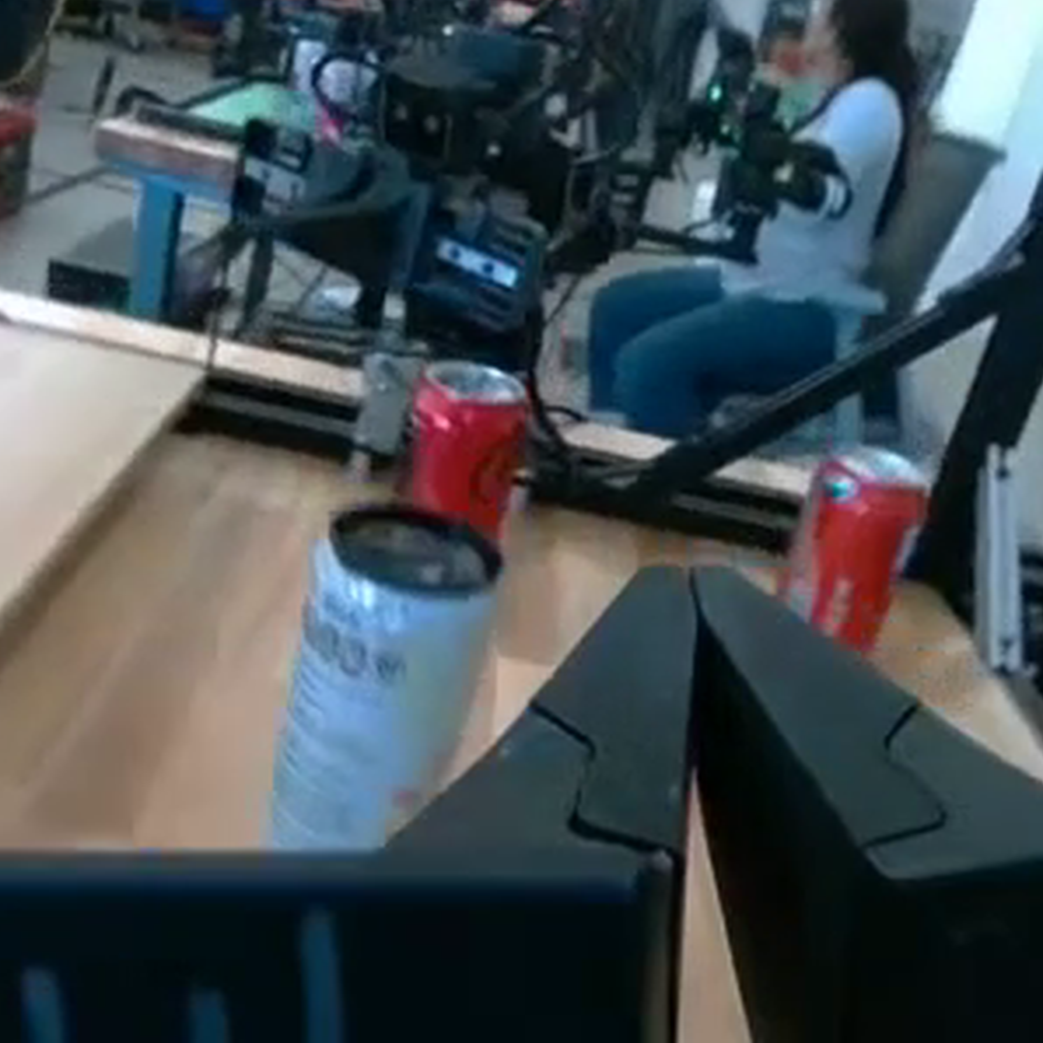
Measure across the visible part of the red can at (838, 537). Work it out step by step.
Actual size ≈ 5.9 cm
Edge pixels: (800, 523), (902, 561)
Size in pixels = √((902 - 800)² + (561 - 523)²) = 109 px
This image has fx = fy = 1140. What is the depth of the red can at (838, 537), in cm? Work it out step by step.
Distance = focal length × actual size / size in pixels = 1140 × 5.9 / 109 = 61.7 cm
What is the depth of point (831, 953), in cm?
6.5
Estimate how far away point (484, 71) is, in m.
0.608
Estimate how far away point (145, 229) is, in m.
1.711
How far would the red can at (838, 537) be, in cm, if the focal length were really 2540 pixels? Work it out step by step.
Distance = focal length × actual size / size in pixels = 2540 × 5.9 / 109 = 137.5 cm
